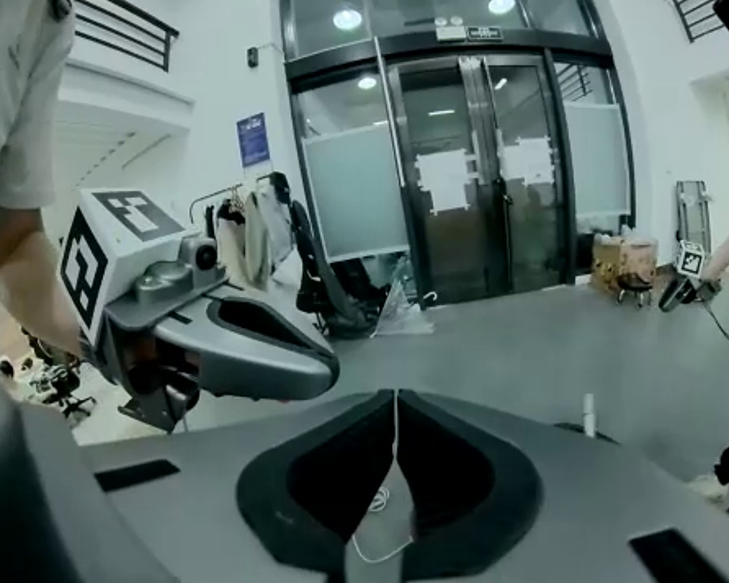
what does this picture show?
it's a wide-angle view from a gripper in a bright indoor space, with another handheld gripper on the left and dark-framed glass doors at the back.

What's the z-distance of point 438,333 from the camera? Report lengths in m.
2.02

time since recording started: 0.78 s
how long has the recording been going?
it's been going for 0.78 s.

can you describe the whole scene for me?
the camera looks out over a pair of dark gripper fingers into a white-walled room with a grey floor. a person on the left has a grey gripper with a black and white marker cube on it, and a similar marker cube shows up at the far right. in the back there are glass doors with white paper stuck on them, a rack of hanging clothes and some cardboard boxes.

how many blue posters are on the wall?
just one

